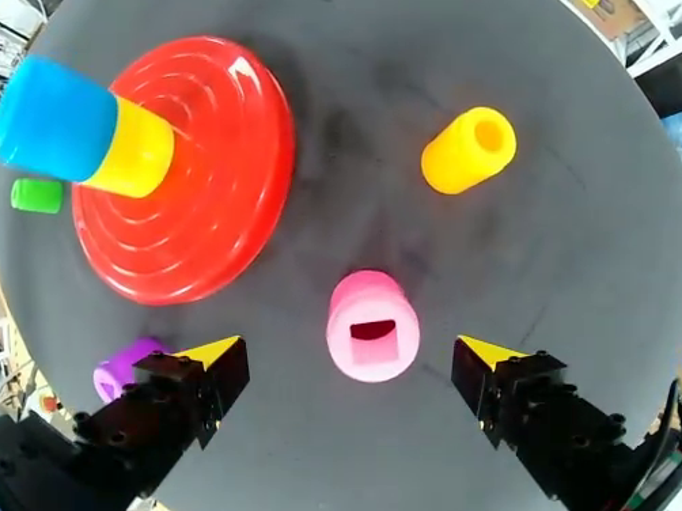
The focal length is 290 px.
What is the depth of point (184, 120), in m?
0.128
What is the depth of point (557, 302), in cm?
15.8
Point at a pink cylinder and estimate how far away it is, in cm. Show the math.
Position in the image: (371, 335)
Endpoints: (328, 326), (419, 326)
Span in the image = 419 - 328 = 91 px
Physical span ≈ 3.3 cm
Depth = focal length · physical span / span in the image = 290 · 3.3 / 91 = 10.5 cm
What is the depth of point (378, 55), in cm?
15.3
